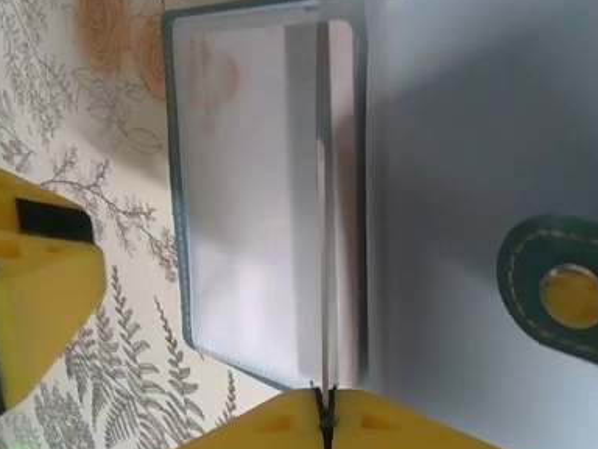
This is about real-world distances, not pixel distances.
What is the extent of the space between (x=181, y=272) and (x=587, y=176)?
0.412 feet

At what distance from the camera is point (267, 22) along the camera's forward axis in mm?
138

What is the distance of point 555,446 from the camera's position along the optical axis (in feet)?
0.35

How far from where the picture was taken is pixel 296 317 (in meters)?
0.15

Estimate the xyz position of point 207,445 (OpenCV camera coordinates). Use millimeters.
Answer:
(-11, 26, 75)

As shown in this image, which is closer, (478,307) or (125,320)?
(478,307)

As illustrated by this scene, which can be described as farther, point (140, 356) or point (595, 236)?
point (140, 356)

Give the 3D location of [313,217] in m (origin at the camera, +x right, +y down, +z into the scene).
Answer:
(0.003, -0.002, 0.139)

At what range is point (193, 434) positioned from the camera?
21.7 cm

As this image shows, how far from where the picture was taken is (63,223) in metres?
0.18

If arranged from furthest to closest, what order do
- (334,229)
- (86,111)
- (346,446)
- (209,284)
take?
1. (86,111)
2. (209,284)
3. (334,229)
4. (346,446)

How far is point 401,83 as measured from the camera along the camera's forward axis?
4.57 inches

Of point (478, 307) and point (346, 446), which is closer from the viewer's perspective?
point (346, 446)

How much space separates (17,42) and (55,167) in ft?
0.20

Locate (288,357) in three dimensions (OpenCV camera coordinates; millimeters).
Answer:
(-2, 33, 156)

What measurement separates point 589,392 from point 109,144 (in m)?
0.18

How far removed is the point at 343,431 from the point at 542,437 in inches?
1.95

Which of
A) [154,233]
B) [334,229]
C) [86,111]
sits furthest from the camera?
[86,111]

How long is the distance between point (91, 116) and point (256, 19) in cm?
11.3

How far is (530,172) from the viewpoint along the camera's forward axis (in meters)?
0.10

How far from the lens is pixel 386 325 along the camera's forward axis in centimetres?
12.9

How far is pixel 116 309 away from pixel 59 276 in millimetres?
99

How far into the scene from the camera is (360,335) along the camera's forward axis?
5.37 inches
